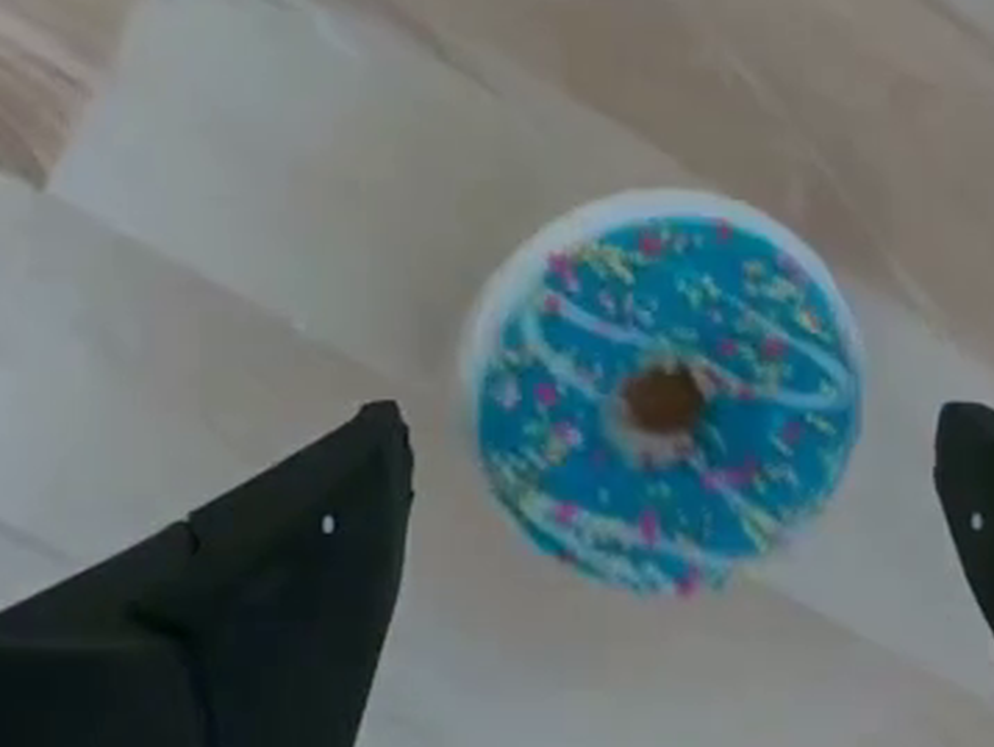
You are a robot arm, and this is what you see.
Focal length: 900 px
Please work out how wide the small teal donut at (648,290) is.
4.4 cm
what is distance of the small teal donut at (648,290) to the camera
9.8 cm
